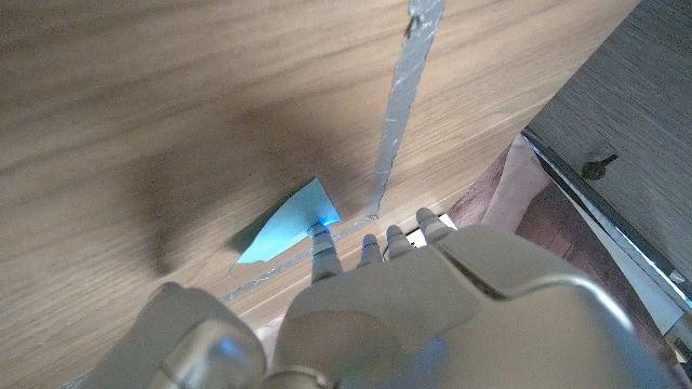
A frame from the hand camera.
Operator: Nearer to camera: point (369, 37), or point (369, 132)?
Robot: Point (369, 37).
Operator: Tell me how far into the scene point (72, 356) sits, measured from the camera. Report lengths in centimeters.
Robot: About 13.8 centimeters.
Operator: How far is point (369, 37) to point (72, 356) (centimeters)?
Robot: About 21.7 centimeters.
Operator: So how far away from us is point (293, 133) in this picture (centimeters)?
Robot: About 9.8 centimeters.
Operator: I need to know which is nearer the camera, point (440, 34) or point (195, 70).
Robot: Point (195, 70).
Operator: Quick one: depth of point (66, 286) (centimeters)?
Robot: About 9.7 centimeters.
